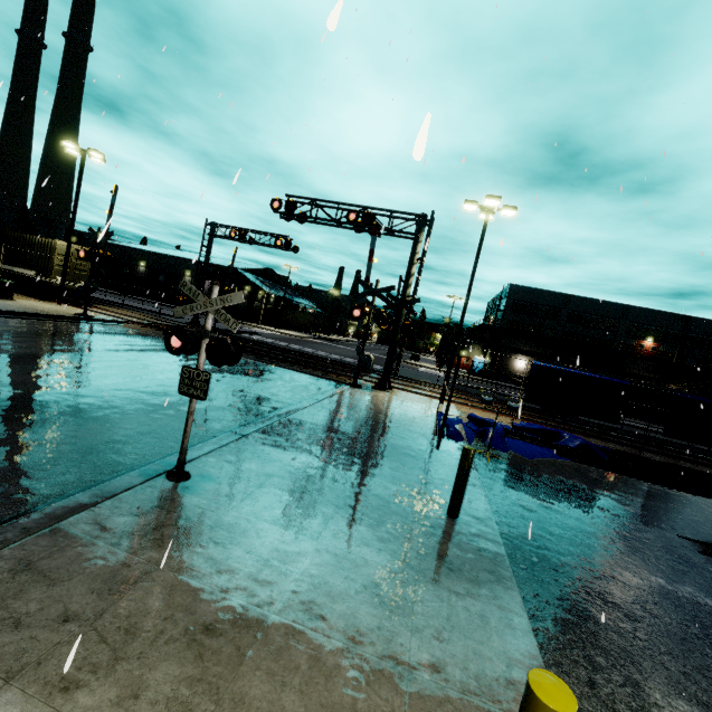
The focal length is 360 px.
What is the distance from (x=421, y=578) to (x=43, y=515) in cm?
421

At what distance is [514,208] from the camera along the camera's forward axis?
16.7 metres

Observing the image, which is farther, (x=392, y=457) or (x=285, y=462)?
(x=392, y=457)

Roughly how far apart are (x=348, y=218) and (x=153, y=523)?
636 inches

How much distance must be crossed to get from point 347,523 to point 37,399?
7290 mm

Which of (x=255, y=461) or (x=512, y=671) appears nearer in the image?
(x=512, y=671)

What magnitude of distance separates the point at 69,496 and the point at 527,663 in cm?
547

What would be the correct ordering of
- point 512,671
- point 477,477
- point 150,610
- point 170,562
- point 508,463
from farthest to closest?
point 508,463, point 477,477, point 170,562, point 512,671, point 150,610

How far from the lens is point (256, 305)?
6446 cm

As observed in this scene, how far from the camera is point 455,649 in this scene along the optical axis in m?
3.30

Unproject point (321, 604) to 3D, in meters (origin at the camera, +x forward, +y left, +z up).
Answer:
(3.48, 0.34, -2.42)

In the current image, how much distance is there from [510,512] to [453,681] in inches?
181

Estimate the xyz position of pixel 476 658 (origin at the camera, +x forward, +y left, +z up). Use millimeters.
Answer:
(3256, -1098, -2756)

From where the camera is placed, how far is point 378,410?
12.9 metres

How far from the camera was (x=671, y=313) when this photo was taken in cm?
5109

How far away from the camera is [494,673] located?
315 cm

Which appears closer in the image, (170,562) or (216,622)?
(216,622)

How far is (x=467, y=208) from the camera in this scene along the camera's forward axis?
57.8ft

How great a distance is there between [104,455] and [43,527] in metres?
2.49

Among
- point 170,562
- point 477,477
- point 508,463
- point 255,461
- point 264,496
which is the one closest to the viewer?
point 170,562

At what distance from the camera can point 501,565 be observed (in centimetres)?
485

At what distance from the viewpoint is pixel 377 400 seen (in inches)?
584

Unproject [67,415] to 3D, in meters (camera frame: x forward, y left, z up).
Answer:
(7.16, 5.78, -1.19)
